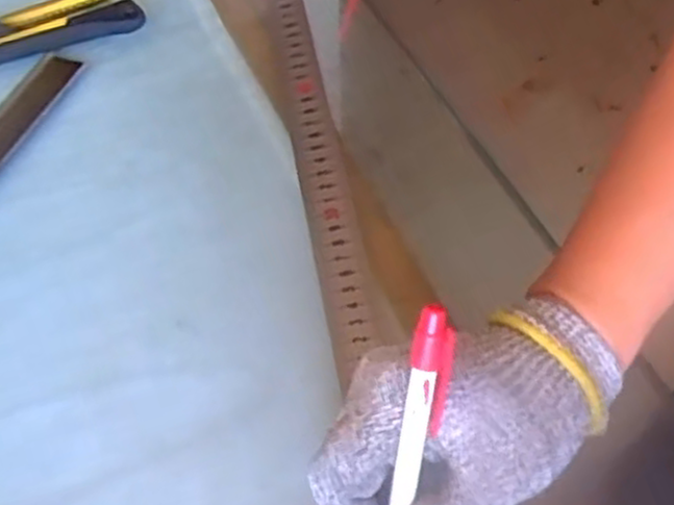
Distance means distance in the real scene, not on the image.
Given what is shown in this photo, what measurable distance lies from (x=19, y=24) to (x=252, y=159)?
0.195 meters

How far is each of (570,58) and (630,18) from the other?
189 millimetres

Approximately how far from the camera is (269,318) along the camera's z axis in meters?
0.411

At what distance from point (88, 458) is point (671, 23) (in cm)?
165.5

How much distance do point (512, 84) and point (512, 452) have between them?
57.31 inches

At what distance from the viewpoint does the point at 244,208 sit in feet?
1.477

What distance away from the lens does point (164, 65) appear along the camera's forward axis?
1.723 feet

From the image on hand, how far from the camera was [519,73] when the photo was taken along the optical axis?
5.438ft

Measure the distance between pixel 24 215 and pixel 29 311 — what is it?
66 mm

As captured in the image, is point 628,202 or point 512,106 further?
point 512,106

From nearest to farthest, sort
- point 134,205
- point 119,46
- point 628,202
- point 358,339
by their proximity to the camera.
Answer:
point 628,202 < point 358,339 < point 134,205 < point 119,46

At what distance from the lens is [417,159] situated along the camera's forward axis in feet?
4.347

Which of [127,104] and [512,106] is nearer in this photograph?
[127,104]

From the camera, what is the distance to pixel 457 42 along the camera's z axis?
1.714 m

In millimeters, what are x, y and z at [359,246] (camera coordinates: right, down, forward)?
(12, -3, 429)

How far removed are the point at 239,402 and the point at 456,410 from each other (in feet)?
0.466

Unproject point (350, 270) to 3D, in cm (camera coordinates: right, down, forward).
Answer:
(0.7, 0.9, 42.0)

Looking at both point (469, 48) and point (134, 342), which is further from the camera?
point (469, 48)

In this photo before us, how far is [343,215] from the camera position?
44.1 centimetres

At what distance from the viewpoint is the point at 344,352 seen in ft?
1.287

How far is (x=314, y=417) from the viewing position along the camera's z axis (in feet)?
1.248

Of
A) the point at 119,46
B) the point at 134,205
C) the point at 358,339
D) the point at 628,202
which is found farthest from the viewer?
the point at 119,46

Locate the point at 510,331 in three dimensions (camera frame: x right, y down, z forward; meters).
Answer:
(0.067, 0.031, 0.310)
